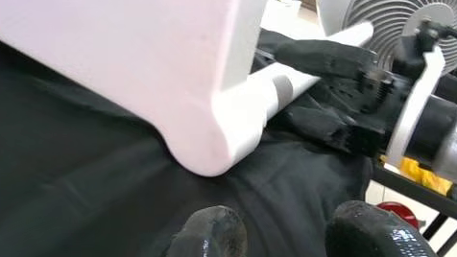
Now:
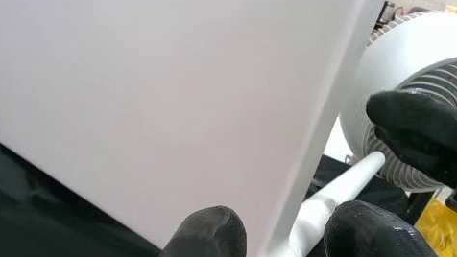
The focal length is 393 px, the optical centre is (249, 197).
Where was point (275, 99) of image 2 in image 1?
out of view
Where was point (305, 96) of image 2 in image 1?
out of view
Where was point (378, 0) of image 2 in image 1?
out of view
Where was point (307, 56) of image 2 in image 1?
out of view
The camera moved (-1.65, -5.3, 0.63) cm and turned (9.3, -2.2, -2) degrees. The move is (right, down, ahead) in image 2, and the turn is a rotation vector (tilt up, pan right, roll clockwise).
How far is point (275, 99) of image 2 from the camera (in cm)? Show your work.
Same point in image 1: out of view, so can't triangulate
Depth ≈ 19.0 cm
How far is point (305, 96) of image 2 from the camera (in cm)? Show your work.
Same point in image 1: out of view, so can't triangulate
Depth ≈ 18.4 cm
